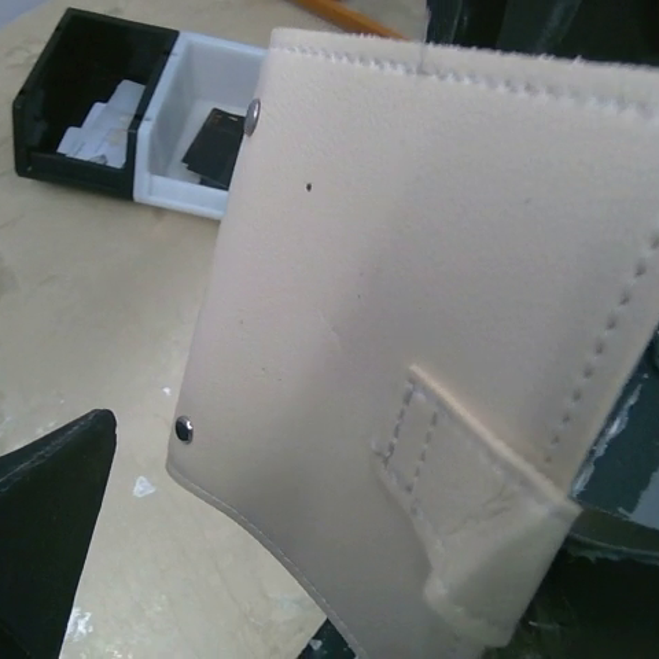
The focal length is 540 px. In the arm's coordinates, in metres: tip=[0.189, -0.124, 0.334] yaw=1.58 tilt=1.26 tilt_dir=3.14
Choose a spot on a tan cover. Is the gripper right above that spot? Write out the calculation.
Tan cover: pixel (463, 232)
Going straight down, the gripper lands at: (258, 423)
Gap right in the picture ≈ 0.026 m
Gap up in the picture ≈ 0.001 m
Picture right, in the arm's axes = (cos(yaw), sin(yaw)) = (cos(1.58), sin(1.58)) = (-0.009, 1.000)
Picture up, in the arm's axes = (-sin(yaw), cos(yaw)) = (-1.000, -0.009)
Move = gap right × picture right + gap up × picture up = 0.026 × (-0.009, 1.000) + 0.001 × (-1.000, -0.009) = (-0.001, 0.026) m
Target = tip + move = (0.189, -0.124) + (-0.001, 0.026) = (0.188, -0.098) m
Length of the move = √((-0.001)² + 0.026²) = 0.026 m
Lined up (within 0.02 m)? 0.026 ≥ 0.02, so no
